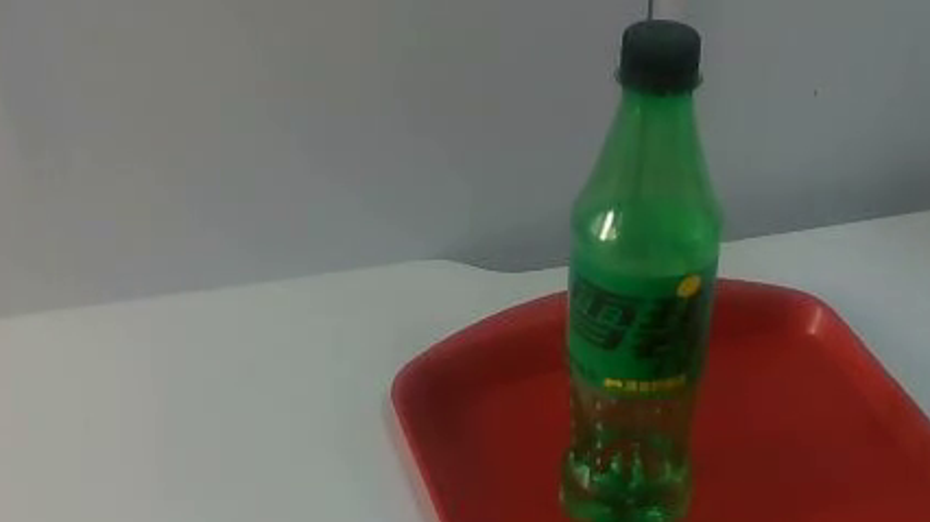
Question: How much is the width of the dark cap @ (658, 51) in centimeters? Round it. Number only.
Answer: 3

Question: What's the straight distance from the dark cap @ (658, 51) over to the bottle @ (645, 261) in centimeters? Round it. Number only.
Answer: 8

